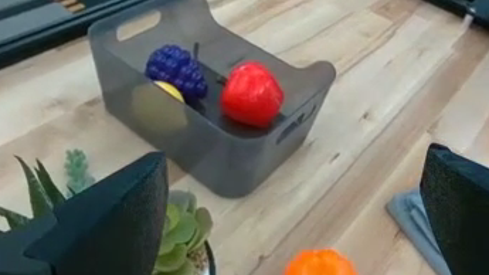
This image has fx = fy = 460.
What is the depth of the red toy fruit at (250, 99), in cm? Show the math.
Real size ≈ 5.6 cm
Edges: (239, 123), (266, 69)
Apparent size = √((266 - 239)² + (123 - 69)²) = 60 px
Distance = focal length × real size / apparent size = 460 × 5.6 / 60 = 42.9 cm
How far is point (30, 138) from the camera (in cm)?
40.5
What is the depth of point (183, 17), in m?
0.495
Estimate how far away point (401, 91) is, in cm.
53.6
